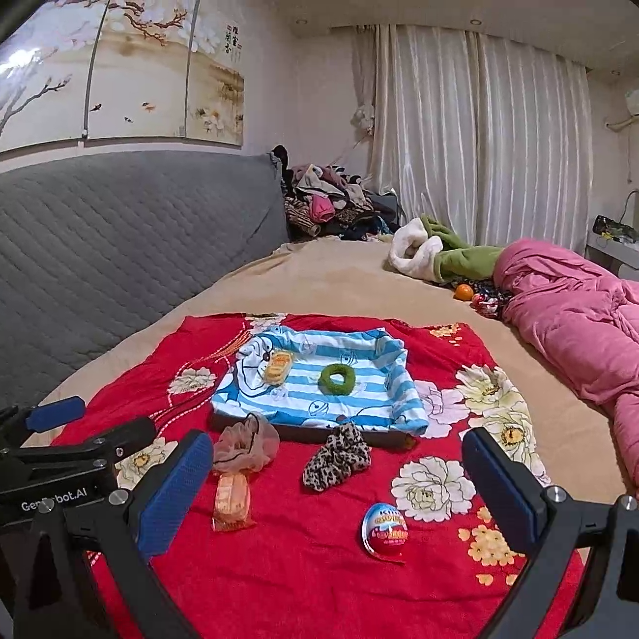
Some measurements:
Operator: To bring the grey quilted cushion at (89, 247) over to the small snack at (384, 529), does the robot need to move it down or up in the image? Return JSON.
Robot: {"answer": "down"}
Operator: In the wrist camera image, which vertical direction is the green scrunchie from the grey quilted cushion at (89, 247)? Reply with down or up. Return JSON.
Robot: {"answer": "down"}
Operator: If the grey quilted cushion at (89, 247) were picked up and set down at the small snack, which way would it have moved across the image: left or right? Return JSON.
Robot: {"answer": "right"}
